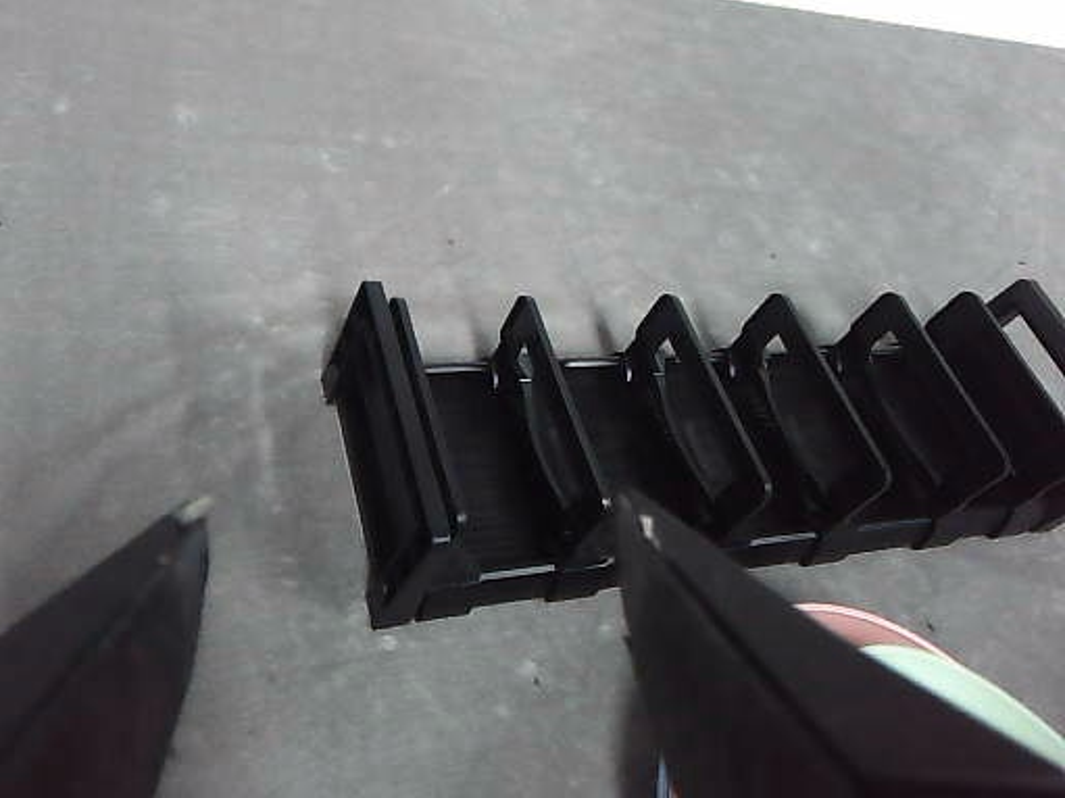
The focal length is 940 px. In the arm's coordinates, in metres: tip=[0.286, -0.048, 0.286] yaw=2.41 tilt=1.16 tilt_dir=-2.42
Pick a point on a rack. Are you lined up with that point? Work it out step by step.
Rack: at (565, 467)
Going straight down, the gripper lands: below the image
Gap right in the image ≈ 0.116 m
Gap up in the image ≈ 0.164 m
Image right, in the arm's axes = (cos(yaw), sin(yaw)) = (cos(2.41), sin(2.41)) = (-0.744, 0.668)
Image up, in the arm's axes = (-sin(yaw), cos(yaw)) = (-0.668, -0.744)
Move = gap right · image right + gap up · image up = 0.116 · (-0.744, 0.668) + 0.164 · (-0.668, -0.744) = (-0.196, -0.045) m
Goal = tip + move = (0.286, -0.048) + (-0.196, -0.045) = (0.090, -0.093) m
Distance to move = √((-0.196)² + (-0.045)²) = 0.201 m
Lined up (within 0.02 m)? 0.201 ≥ 0.02, so no
